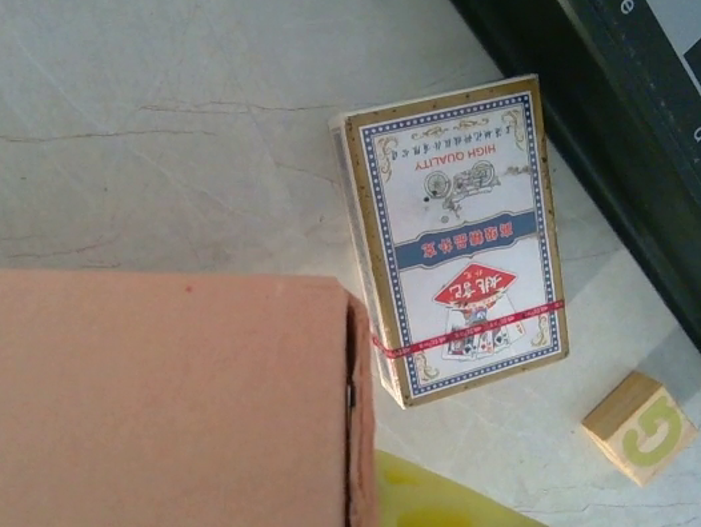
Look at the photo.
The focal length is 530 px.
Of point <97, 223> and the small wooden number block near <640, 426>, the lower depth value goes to point <97, 223>.
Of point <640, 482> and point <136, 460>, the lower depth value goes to point <136, 460>.
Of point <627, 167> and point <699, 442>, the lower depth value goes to point <627, 167>.
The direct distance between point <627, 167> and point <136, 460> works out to 16 cm.
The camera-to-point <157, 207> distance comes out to 15 cm.
